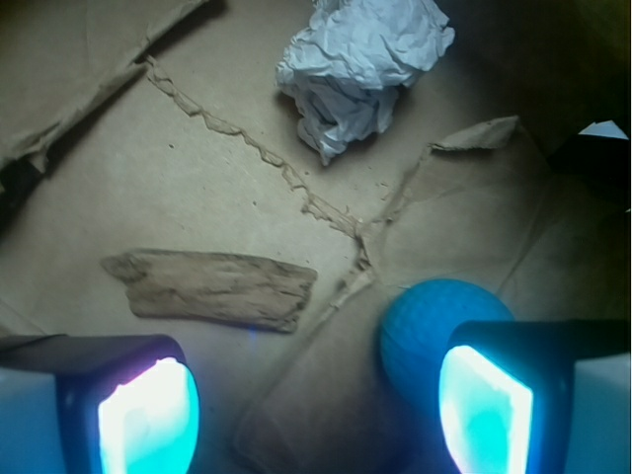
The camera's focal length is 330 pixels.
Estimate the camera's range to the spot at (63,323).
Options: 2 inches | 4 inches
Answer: 4 inches
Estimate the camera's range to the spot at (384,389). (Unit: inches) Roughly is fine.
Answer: 4 inches
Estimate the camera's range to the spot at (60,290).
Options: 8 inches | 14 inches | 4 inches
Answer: 4 inches
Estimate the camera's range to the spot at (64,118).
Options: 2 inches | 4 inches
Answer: 4 inches
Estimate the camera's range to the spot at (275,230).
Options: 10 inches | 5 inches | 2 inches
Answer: 5 inches
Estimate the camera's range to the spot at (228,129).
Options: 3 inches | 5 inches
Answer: 5 inches
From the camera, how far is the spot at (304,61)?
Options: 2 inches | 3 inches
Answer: 3 inches
